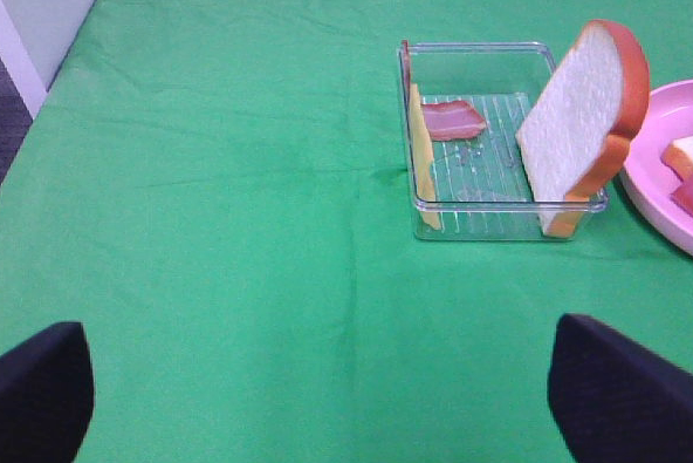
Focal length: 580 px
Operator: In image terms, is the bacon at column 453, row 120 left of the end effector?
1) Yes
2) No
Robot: 2
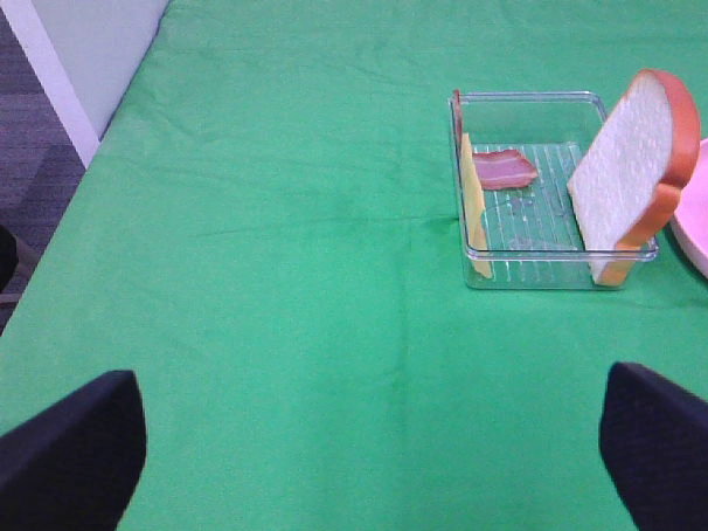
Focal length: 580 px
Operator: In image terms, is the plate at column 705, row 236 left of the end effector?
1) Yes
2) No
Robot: 2
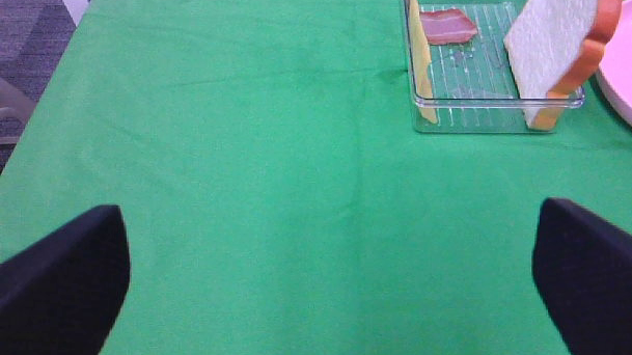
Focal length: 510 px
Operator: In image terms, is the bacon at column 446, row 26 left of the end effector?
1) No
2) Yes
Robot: 1
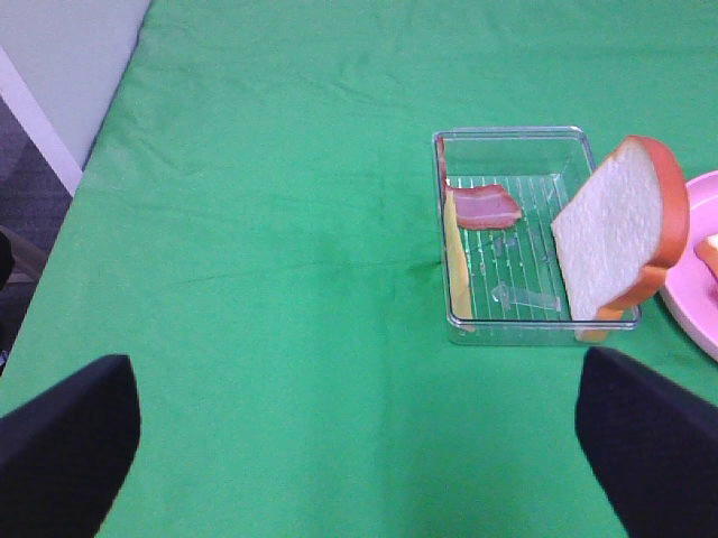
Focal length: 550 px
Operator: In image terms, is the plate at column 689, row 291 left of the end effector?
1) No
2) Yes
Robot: 1
